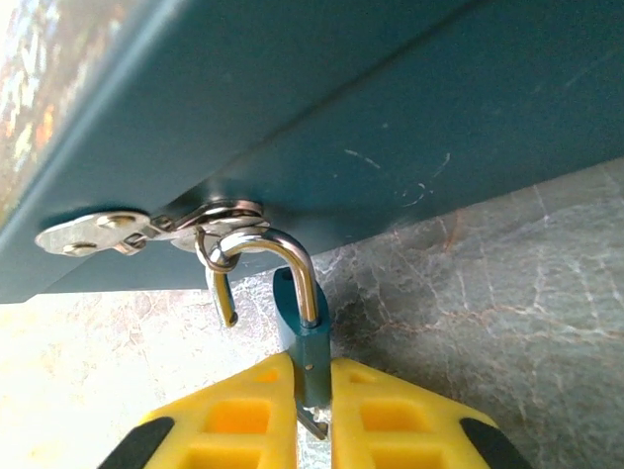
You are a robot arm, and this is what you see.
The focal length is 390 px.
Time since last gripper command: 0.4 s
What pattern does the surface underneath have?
It has a marbled look with thin, pale, branching veins.
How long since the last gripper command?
The last gripper command was 0.4 s ago.
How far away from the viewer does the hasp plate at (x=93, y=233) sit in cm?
5.9 cm
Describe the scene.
A yellow gripper holds a dark teal padlock whose silver shackle hangs open through a metal latch. The latch is fixed to a dark blue-green box-like object with a few light scratches. Below is a grey veined surface, brightly lit on the left.
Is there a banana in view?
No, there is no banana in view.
